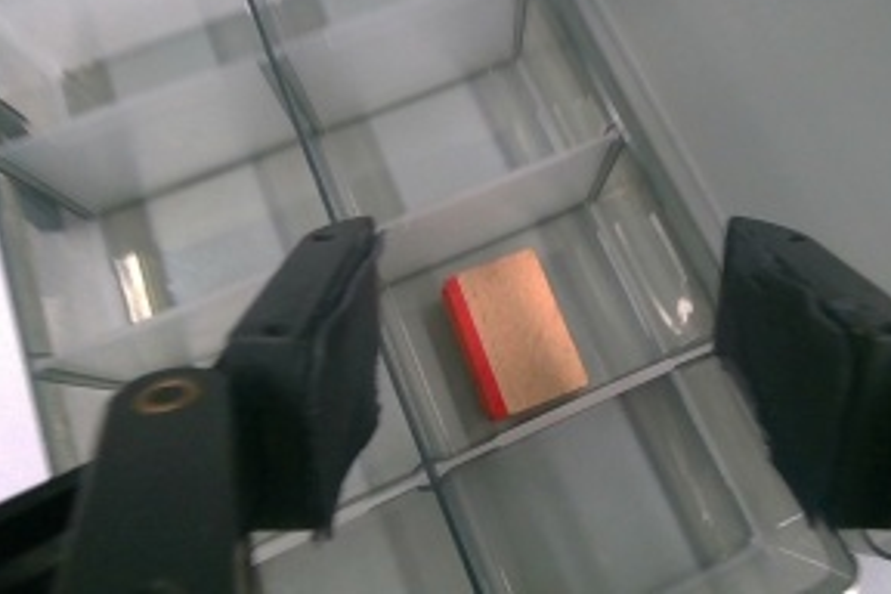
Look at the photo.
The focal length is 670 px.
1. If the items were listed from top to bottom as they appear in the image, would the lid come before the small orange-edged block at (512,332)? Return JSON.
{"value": "yes"}
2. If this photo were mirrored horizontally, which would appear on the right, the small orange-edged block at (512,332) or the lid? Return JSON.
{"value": "the small orange-edged block"}
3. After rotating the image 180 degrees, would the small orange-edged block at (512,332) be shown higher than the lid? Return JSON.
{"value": "yes"}
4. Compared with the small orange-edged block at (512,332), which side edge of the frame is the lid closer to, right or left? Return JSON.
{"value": "right"}
